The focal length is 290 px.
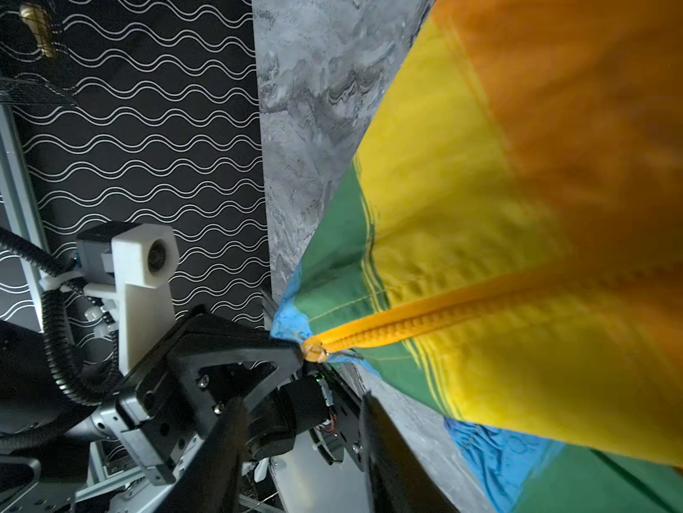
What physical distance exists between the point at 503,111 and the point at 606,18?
0.033 m

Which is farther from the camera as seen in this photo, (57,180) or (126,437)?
(57,180)

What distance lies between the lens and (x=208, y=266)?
22.71 inches

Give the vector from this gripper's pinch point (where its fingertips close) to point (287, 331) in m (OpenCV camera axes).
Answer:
(-0.016, -0.011, 0.057)

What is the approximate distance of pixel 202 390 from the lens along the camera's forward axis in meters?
0.168

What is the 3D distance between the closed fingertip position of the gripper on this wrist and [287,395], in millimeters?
330

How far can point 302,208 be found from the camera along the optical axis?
41.6 centimetres

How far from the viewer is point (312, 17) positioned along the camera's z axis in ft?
1.046

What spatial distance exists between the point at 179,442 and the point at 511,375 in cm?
18.3

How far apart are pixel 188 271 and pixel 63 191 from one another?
24.0 cm

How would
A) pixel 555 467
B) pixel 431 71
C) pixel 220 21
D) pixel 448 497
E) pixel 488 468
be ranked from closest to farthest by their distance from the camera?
1. pixel 431 71
2. pixel 555 467
3. pixel 488 468
4. pixel 448 497
5. pixel 220 21

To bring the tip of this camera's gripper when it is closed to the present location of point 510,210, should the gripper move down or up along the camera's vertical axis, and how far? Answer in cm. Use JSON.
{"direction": "up", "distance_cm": 6.2}

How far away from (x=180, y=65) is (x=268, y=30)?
0.186m

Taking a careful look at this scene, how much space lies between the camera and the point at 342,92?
0.971 feet

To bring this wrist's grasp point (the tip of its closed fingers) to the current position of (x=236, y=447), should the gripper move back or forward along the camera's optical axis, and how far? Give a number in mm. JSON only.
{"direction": "back", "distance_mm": 24}

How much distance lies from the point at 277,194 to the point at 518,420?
454 millimetres

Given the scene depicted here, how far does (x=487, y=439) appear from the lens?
212 millimetres

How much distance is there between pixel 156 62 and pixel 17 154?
0.833ft

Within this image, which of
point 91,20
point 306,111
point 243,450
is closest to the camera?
point 243,450

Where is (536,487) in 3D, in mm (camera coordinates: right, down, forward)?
(115, 130, 194)

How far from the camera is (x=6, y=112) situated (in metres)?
0.341

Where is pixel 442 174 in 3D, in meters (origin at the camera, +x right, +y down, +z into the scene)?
(0.038, -0.030, 0.118)

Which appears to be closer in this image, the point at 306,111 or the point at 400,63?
the point at 400,63

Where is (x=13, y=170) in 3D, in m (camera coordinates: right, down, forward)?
(-0.482, -0.118, 0.355)

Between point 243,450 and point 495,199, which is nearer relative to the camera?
point 243,450

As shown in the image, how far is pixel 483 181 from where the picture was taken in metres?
0.108

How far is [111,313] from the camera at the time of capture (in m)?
0.153
